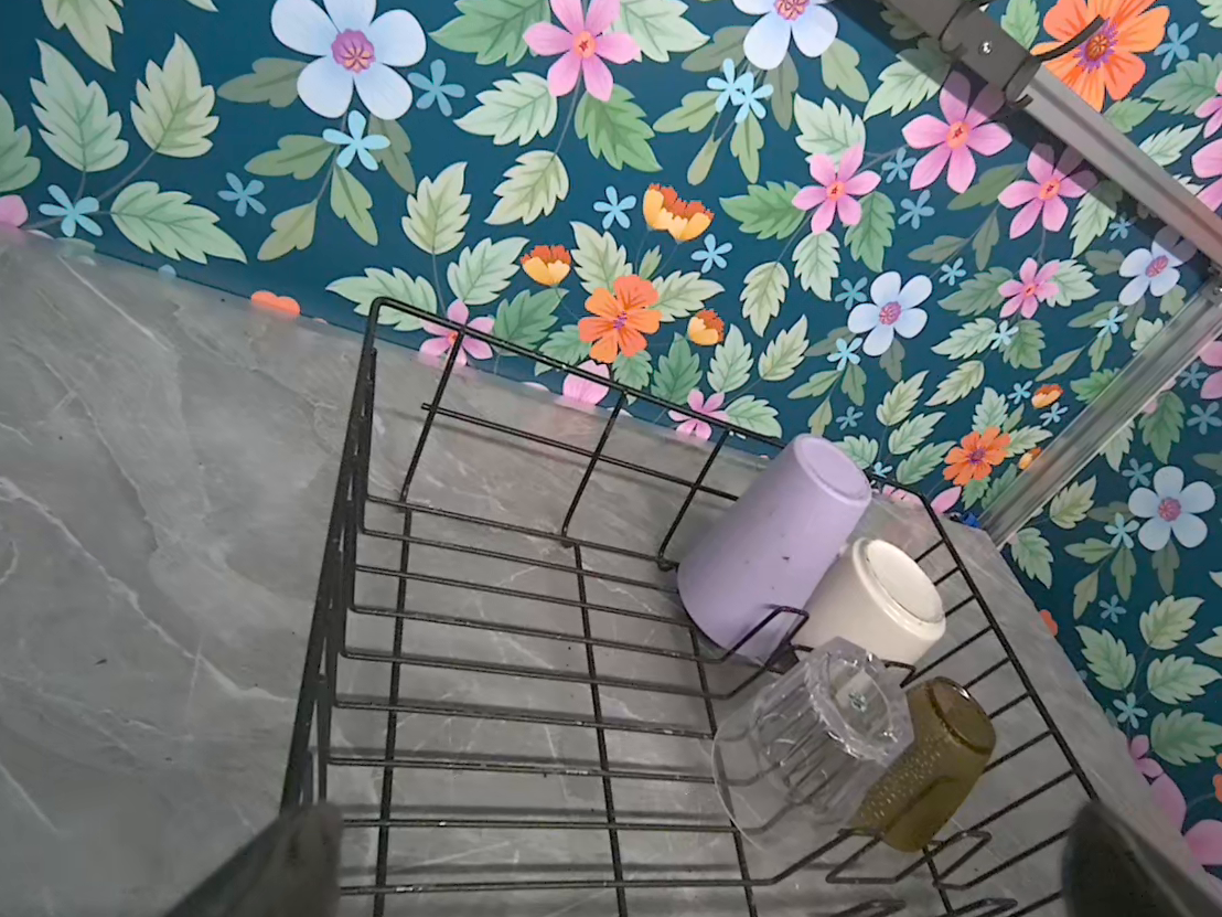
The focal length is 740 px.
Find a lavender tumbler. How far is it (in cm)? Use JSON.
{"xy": [763, 553], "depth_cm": 46.6}
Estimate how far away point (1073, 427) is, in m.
0.912
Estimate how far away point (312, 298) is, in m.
0.568
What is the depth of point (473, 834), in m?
0.354
